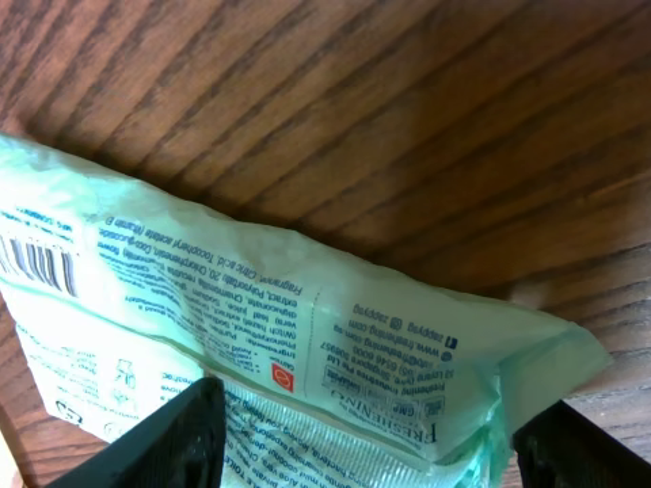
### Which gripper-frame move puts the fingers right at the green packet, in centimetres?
0.2 right, 1.4 up, 0.6 back

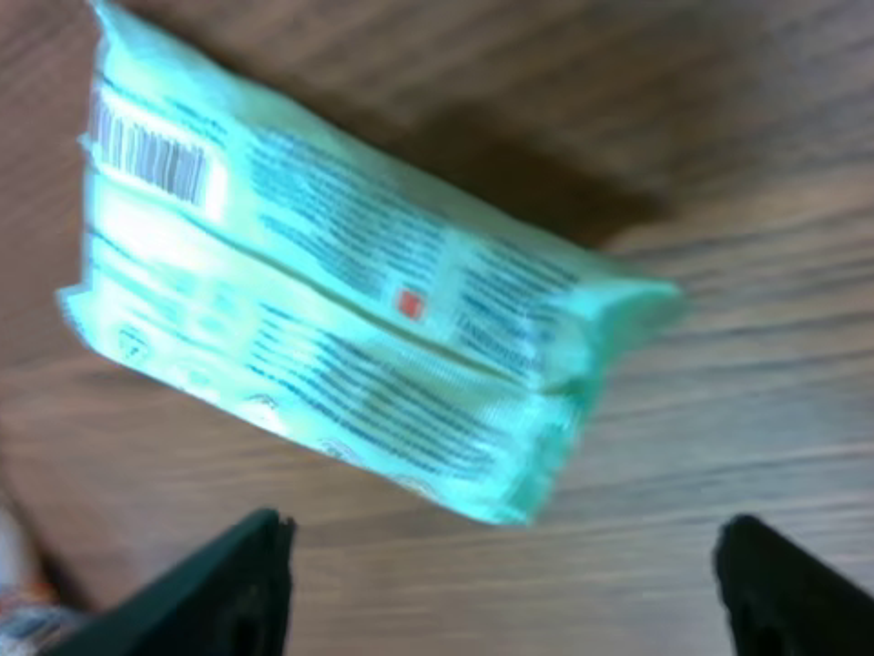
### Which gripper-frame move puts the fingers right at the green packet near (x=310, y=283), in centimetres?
4.3 left, 2.9 up, 4.2 forward

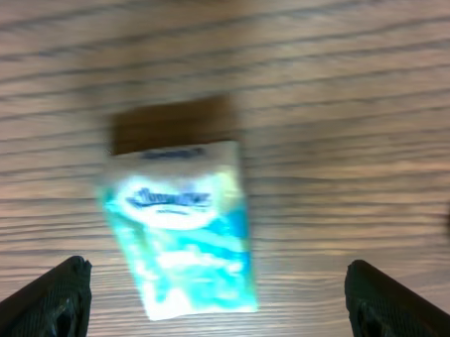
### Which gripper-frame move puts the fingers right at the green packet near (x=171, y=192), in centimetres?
1.9 left, 1.3 up, 2.5 forward

